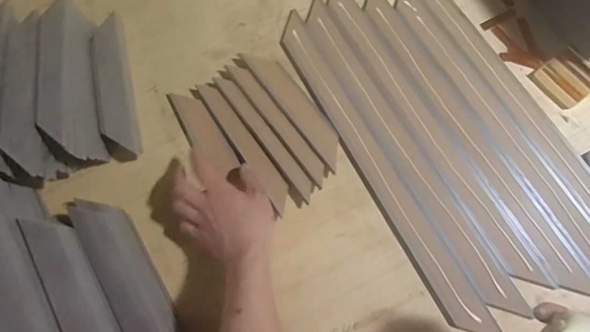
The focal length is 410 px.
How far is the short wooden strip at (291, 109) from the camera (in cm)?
59.8
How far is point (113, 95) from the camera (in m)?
0.582
